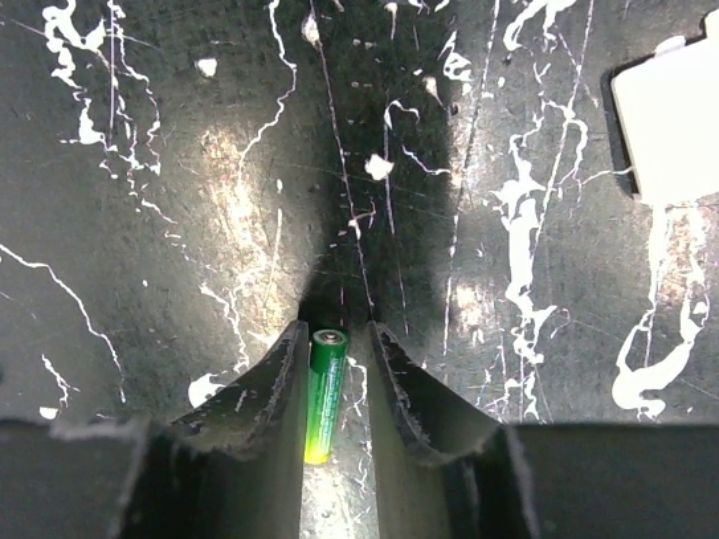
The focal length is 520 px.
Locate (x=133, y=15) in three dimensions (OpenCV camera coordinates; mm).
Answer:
(-54, -61, 122)

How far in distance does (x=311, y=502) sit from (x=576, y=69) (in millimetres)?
155

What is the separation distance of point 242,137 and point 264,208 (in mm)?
19

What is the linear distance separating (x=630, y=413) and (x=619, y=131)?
3.39 inches

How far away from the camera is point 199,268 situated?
14.6 cm

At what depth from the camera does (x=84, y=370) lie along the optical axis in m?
0.162

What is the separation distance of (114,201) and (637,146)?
0.135 m

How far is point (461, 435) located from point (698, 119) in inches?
3.98

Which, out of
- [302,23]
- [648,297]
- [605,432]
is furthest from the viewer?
[648,297]

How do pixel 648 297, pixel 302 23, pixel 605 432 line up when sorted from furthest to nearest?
pixel 648 297, pixel 302 23, pixel 605 432

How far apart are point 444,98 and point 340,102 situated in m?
0.025

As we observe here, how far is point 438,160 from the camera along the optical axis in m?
0.132

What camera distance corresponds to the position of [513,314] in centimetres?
14.8

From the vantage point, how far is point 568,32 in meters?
0.120

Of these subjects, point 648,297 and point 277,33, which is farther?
point 648,297

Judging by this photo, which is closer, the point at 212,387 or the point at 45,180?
the point at 45,180

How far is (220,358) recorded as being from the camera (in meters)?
0.158

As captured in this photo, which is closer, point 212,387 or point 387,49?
point 387,49

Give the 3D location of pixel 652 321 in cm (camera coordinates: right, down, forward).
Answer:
(8.2, 1.5, 14.7)

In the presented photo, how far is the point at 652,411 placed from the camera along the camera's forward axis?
0.158 metres

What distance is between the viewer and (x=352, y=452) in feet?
0.556

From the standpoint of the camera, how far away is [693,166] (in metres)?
0.128

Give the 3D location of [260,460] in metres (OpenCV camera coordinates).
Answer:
(-0.013, 0.025, 0.067)
